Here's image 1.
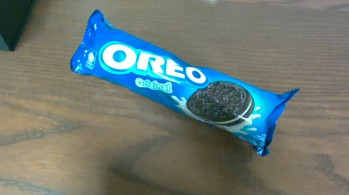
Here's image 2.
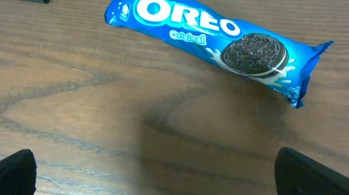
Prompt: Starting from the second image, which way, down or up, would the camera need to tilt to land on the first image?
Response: up

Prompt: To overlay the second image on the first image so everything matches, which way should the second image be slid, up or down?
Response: down

